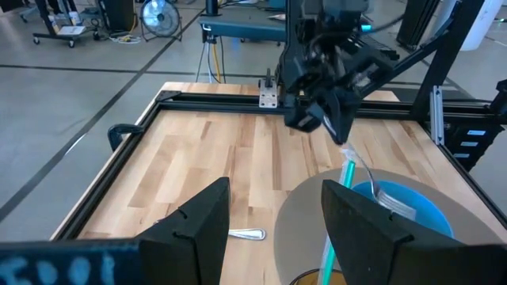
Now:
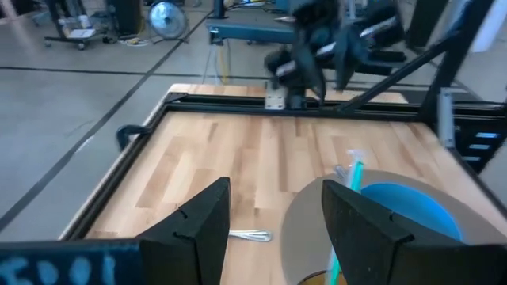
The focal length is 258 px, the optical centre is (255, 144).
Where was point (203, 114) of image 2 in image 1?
[197, 112]
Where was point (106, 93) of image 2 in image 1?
[98, 91]
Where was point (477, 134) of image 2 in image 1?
[467, 132]
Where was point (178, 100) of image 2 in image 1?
[171, 98]
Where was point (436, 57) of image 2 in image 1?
[427, 56]
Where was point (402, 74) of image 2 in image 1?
[394, 72]
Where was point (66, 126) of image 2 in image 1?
[57, 124]
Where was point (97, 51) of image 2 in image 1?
[88, 48]
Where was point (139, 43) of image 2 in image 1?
[132, 40]
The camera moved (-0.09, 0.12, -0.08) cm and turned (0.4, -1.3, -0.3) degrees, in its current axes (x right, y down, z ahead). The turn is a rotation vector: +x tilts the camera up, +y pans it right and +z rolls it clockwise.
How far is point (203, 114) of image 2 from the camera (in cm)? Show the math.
Same point in image 1: (197, 112)
Lens distortion: small
With the camera's turn undone = (197, 112) rotated by (-0.4, 1.3, 0.3) degrees = (203, 114)
Shift in x = 203 - 203 = 0 px, too small to triangulate
Depth ≈ 72.8 cm
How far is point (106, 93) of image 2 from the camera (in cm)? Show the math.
Same point in image 1: (98, 91)
Lens distortion: small
With the camera's turn undone = (98, 91) rotated by (-0.4, 1.3, 0.3) degrees = (106, 93)
Shift in x = 106 - 106 = 0 px, too small to triangulate
Depth ≈ 266.5 cm
